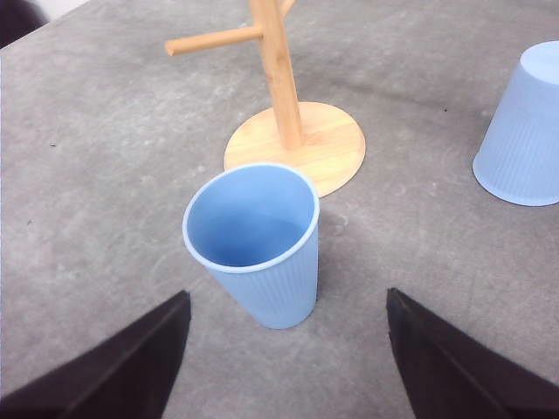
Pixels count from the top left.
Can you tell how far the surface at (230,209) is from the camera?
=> 11 inches
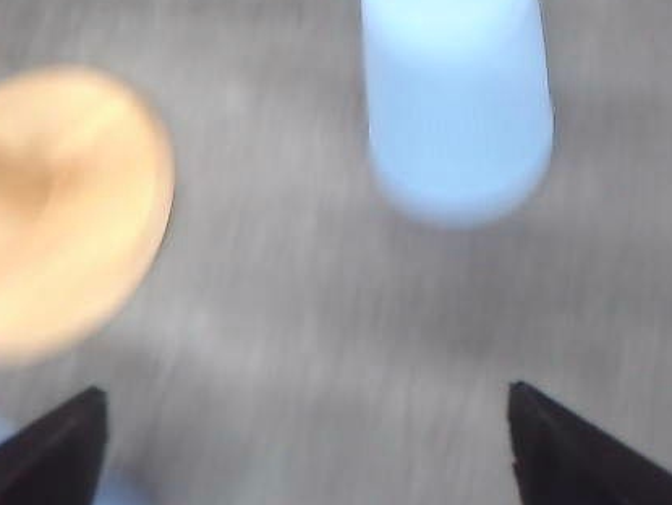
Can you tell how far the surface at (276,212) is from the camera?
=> 14 inches
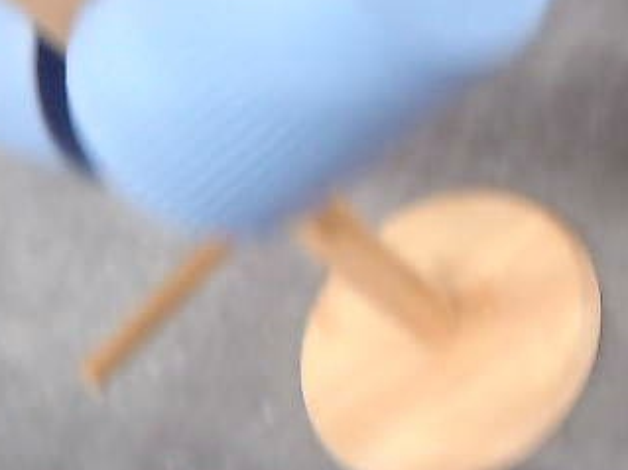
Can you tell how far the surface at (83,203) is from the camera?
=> 25 inches
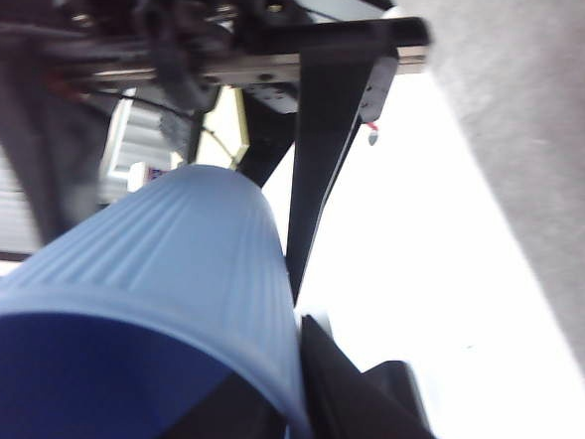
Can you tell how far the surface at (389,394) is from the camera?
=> 13 inches
